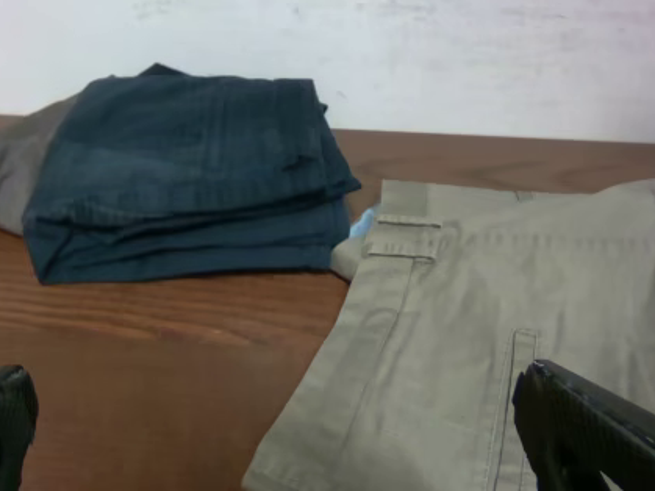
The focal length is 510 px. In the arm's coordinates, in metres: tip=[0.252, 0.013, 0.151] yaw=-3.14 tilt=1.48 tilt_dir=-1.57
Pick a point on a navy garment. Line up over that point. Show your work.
Navy garment: at (196, 180)
Where the gripper would land: below the picture
Offset right in the picture ≈ -0.060 m
Offset up in the picture ≈ 0.280 m
Picture right, in the arm's axes = (cos(yaw), sin(yaw)) = (cos(-3.14), sin(-3.14)) = (-1.000, -0.002)
Picture up, in the arm's axes = (-sin(yaw), cos(yaw)) = (0.002, -1.000)
Move = offset right · picture right + offset up · picture up = -0.060 · (-1.000, -0.002) + 0.280 · (0.002, -1.000) = (0.061, -0.280) m
Goal = tip + move = (0.252, 0.013) + (0.061, -0.280) = (0.313, -0.267) m
Distance to move = √(0.061² + (-0.280)²) = 0.287 m
Lined up to begin with (within 0.02 m)? 0.287 ≥ 0.02, so no
